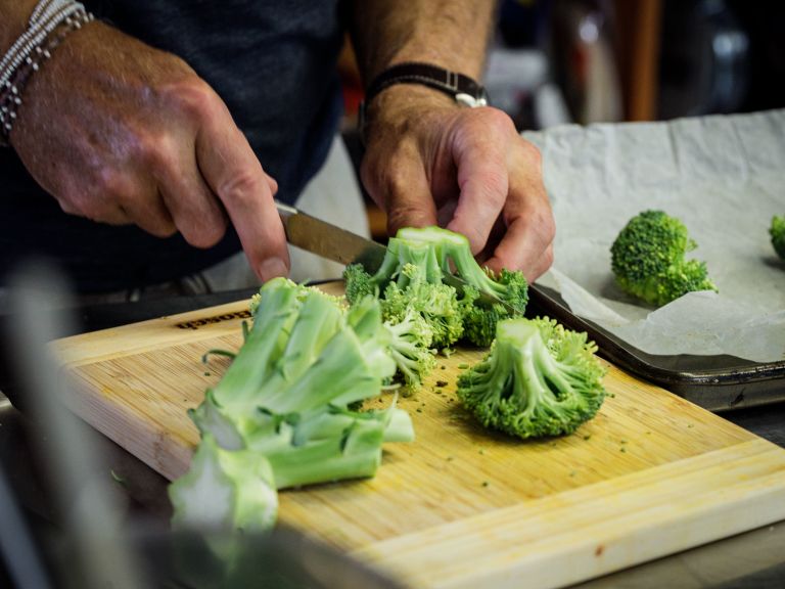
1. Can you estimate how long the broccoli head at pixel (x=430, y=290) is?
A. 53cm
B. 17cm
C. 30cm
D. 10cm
D
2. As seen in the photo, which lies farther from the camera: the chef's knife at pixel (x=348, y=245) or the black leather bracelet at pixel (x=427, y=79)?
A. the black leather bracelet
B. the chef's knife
A
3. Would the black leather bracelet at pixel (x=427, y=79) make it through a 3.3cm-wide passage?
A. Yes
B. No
A
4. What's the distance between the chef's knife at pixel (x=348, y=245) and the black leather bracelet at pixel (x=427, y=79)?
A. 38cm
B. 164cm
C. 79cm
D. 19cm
D
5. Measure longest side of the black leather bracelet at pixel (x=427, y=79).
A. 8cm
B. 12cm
A
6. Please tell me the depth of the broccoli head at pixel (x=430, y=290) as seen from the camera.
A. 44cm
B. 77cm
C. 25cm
B
